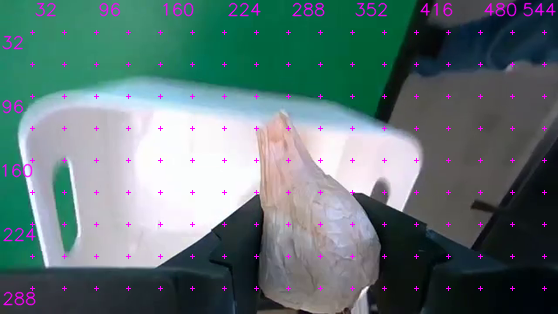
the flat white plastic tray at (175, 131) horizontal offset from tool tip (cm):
9 left
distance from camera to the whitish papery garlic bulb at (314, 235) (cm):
8
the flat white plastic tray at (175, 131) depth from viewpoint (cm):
21
